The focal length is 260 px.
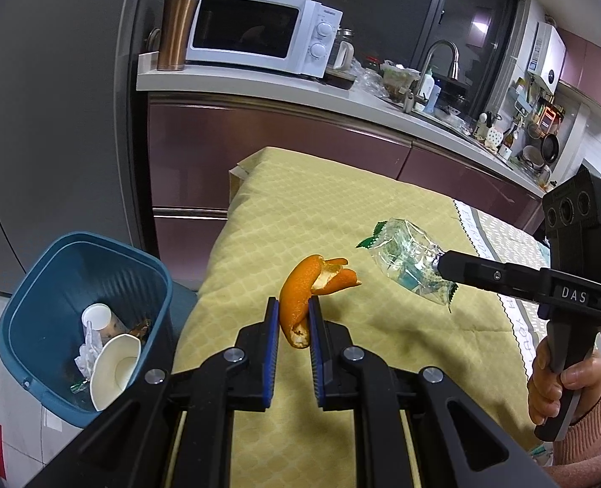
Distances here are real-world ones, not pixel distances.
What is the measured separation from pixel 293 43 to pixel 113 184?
619 millimetres

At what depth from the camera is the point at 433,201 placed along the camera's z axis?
43.9cm

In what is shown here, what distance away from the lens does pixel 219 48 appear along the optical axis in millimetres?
568

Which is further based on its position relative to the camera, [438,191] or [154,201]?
[438,191]

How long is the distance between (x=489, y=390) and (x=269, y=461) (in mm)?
222

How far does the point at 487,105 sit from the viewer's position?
4.576 ft

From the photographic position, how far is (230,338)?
16.6 centimetres

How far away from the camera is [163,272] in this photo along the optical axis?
0.250 meters

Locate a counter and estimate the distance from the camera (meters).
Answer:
[268, 84], 0.509 meters

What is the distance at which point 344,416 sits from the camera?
14.6 cm

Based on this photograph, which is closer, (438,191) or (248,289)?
(248,289)

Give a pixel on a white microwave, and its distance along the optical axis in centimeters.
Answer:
(259, 34), 56.3 centimeters

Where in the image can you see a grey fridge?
(49,114)

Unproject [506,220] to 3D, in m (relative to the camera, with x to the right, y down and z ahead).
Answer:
(1.228, -0.134, 1.184)

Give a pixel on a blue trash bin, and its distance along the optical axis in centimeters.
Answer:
[78,325], 27.3 centimeters

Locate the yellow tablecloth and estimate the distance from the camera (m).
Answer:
(331, 211), 0.320 m

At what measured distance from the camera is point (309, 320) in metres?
0.114

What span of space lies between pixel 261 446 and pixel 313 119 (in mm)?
652

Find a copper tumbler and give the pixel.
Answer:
(175, 30)

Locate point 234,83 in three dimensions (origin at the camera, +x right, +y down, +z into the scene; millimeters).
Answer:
(-145, -358, 486)

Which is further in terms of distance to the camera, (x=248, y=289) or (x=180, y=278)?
(x=180, y=278)

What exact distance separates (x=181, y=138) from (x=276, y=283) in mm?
518

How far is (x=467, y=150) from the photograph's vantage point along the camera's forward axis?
30.24 inches
